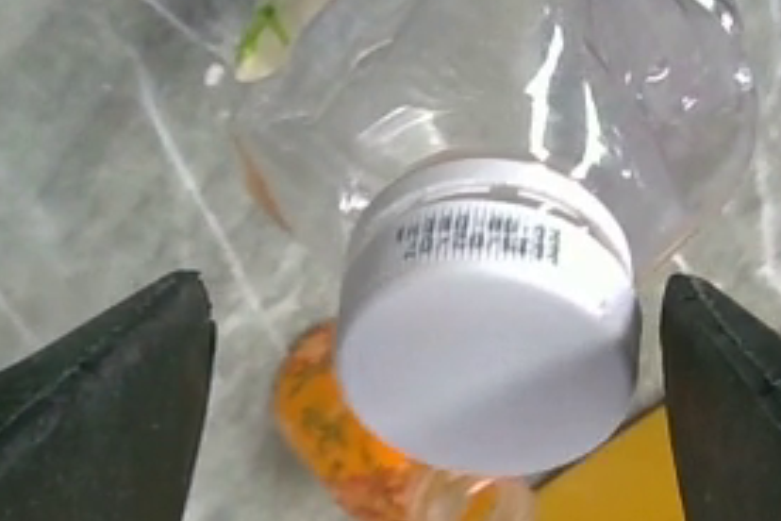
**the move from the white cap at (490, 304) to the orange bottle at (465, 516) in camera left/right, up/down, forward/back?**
left: 0.2 in / down: 4.0 in / forward: 9.3 in

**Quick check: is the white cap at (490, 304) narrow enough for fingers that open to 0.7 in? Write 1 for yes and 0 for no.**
0

